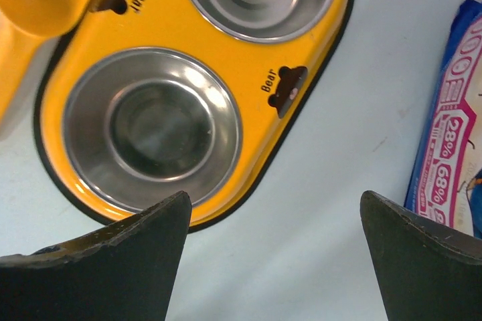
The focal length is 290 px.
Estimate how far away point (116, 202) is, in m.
0.241
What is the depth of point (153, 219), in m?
0.106
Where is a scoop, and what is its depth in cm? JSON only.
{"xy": [33, 20], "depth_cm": 20.8}
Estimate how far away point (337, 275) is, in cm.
36.7
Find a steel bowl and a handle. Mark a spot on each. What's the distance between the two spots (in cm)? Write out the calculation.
Steel bowl: pixel (152, 120), depth ≈ 27.1 cm
Handle: pixel (13, 46), depth ≈ 20.6 cm
Difference across the image ≈ 8.6 cm
Depth difference = 27.1 − 20.6 = 6.5 cm
Distance = √(difference across the image² + depth difference²) = √(8.6² + 6.5²) = 10.8 cm
